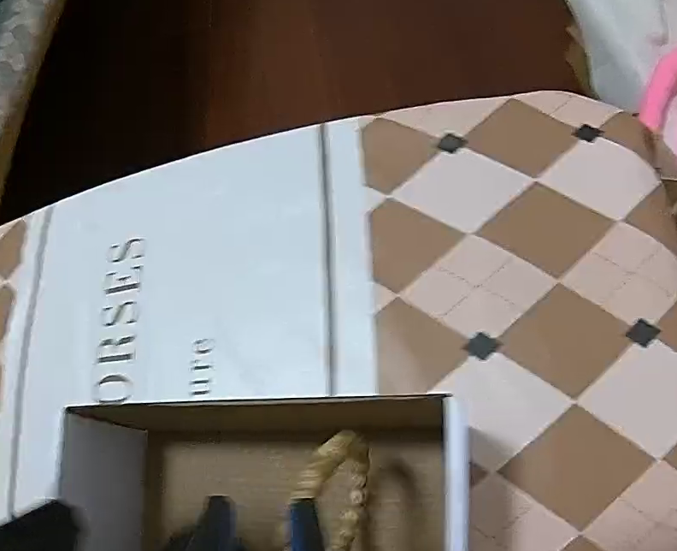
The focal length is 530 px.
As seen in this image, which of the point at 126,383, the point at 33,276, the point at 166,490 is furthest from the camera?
the point at 33,276

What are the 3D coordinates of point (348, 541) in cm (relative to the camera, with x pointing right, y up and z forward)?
(0.7, -11.4, 20.9)

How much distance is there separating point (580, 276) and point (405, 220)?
0.324 ft

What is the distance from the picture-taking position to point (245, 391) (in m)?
0.273

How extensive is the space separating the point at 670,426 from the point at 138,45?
1384mm

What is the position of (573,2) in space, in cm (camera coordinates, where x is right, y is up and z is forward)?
(36.4, 42.6, 66.6)

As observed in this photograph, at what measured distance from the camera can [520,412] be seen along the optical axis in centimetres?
23.3

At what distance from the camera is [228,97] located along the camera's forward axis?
1.036 m

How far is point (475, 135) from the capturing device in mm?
300

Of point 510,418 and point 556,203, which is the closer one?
point 510,418

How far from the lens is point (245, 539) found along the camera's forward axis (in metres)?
0.238

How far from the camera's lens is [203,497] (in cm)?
25.2

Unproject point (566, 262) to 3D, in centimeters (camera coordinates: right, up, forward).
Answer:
(11.8, 1.1, 25.6)

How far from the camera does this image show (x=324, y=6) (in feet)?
3.548

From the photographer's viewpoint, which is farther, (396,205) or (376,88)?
(376,88)

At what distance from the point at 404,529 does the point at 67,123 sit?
1288mm

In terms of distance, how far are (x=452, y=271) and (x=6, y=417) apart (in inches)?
12.37

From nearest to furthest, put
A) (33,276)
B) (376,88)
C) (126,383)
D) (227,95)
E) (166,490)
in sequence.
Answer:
(166,490) → (126,383) → (33,276) → (376,88) → (227,95)

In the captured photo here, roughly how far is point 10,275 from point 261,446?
0.266 meters

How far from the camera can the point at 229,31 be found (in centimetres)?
113.2

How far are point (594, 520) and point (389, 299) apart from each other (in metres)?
0.150

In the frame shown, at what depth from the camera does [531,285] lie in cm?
25.6

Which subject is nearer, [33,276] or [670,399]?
[670,399]
